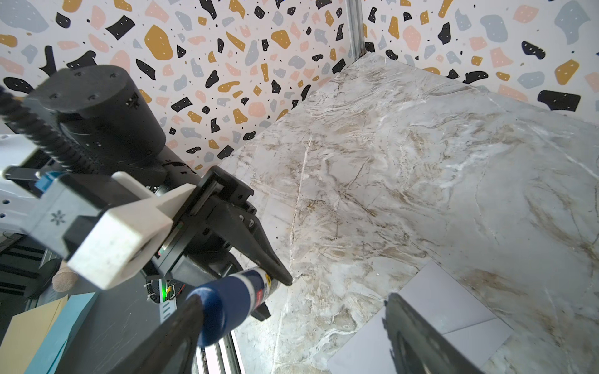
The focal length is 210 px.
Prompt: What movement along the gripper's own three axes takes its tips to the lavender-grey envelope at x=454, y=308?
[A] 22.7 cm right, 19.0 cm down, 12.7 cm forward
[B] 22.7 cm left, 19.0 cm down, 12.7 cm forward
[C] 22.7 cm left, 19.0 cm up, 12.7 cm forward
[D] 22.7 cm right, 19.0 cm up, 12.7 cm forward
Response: A

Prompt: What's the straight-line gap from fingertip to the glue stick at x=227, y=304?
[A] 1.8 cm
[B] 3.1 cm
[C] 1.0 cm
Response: B

